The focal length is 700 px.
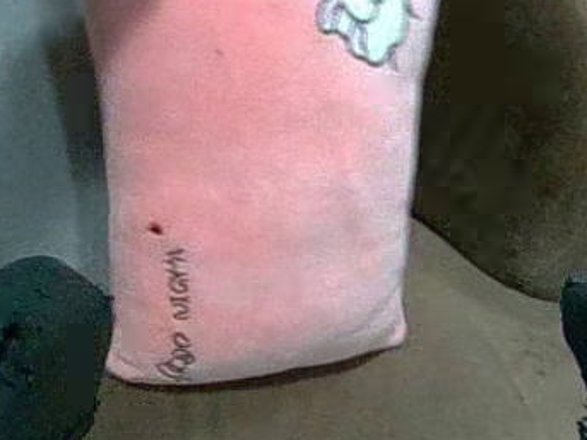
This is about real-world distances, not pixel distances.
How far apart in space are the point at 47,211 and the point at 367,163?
25.5cm

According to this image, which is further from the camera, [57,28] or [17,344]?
[57,28]

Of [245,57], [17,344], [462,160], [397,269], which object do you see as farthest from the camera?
[462,160]

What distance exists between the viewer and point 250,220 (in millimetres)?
520

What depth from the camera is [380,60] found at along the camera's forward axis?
53.5 cm

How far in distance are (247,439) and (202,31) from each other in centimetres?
30.8

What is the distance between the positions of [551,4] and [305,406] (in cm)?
47.1

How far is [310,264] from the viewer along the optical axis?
1.797ft

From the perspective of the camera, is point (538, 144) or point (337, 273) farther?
point (538, 144)

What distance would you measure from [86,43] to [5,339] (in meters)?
0.506

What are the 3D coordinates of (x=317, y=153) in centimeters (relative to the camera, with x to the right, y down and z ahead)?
(1.8, -5.0, 52.4)

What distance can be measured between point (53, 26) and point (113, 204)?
0.144 m

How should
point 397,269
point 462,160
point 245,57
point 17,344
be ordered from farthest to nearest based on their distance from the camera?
point 462,160, point 397,269, point 245,57, point 17,344

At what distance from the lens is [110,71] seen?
1.630 feet

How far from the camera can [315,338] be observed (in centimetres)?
57.5

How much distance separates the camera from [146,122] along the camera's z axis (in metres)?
0.500

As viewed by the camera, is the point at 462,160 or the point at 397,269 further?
the point at 462,160

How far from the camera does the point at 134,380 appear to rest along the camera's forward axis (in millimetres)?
550

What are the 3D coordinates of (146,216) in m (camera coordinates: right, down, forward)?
(-0.109, -0.002, 0.515)

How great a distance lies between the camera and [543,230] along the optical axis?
0.733 m

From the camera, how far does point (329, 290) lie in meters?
0.563

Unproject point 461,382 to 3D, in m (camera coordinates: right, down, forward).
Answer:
(0.153, 0.149, 0.638)

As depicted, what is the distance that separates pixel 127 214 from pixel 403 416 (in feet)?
0.944
